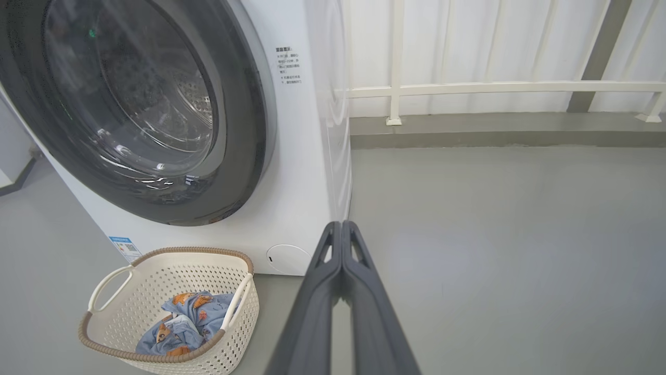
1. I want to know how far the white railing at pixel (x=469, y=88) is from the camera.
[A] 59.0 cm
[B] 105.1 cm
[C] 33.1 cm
B
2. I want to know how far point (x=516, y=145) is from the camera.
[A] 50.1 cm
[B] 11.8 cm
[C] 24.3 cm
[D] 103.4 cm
D
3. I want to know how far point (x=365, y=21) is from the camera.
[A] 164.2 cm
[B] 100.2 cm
B
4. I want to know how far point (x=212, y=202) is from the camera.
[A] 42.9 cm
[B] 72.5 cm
A
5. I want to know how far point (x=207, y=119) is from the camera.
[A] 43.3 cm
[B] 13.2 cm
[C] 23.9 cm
A
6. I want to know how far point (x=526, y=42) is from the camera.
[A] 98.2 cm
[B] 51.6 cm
A
